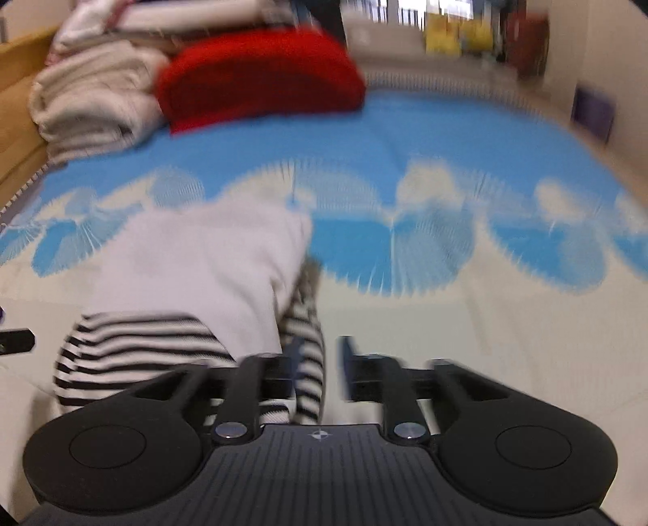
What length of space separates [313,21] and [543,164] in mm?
792

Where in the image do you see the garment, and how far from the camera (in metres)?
[195,267], 0.273 metres

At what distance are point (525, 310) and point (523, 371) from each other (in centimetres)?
8.6

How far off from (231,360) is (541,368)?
313 mm

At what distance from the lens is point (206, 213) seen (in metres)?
0.32

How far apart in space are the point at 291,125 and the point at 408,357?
2.169ft

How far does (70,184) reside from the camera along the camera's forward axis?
63.6 centimetres

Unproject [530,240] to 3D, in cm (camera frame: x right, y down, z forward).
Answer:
(33.0, -4.6, 39.0)

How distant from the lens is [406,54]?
3.296 ft

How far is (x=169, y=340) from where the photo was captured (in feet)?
0.73

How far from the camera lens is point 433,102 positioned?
0.85 m

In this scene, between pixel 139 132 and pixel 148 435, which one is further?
pixel 139 132

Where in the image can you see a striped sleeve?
(308,344)

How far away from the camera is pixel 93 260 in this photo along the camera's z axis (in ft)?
1.34

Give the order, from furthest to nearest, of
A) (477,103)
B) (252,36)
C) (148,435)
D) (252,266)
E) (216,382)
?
(477,103), (252,36), (252,266), (216,382), (148,435)

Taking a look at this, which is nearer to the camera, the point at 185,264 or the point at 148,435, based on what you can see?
the point at 148,435

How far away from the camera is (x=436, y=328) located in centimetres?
30.2

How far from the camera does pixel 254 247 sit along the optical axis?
0.28 metres

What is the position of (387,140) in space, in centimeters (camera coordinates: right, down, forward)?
(15.4, -29.4, 63.1)
